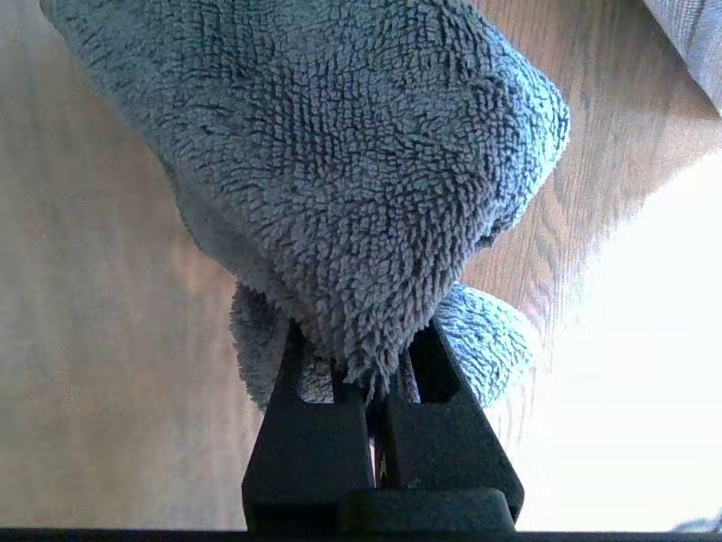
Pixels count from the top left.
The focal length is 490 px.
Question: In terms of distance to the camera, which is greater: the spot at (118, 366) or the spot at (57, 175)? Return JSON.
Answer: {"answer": "spot at (118, 366)"}

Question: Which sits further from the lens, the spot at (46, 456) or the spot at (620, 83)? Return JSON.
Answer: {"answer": "spot at (620, 83)"}

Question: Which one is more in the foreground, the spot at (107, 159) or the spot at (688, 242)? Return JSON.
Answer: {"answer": "spot at (107, 159)"}

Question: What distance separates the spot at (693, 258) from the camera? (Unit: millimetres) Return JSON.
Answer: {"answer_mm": 459}

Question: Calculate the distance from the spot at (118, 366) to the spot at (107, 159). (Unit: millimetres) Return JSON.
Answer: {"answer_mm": 108}

